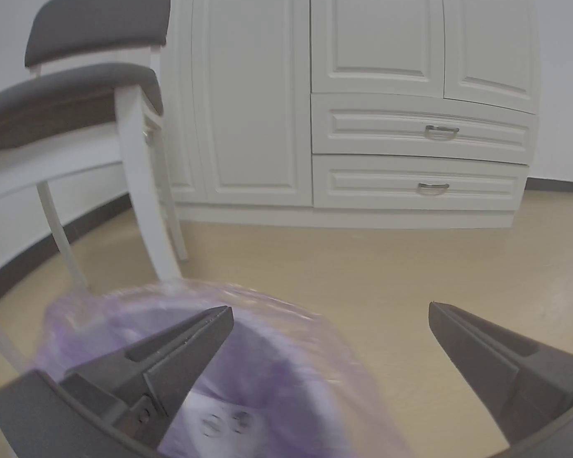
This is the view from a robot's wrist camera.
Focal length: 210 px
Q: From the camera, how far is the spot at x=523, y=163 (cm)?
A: 44.0cm
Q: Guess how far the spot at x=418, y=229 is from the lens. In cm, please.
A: 67.3cm
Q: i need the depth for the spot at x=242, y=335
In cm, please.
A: 15.7cm
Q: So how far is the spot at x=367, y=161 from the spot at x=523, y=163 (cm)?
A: 58.8cm
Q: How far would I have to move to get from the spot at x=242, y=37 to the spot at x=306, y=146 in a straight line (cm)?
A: 39.8cm
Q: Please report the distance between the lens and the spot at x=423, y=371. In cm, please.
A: 27.9cm
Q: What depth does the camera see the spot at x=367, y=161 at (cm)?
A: 59.7cm
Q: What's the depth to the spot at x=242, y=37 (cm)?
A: 50.5cm
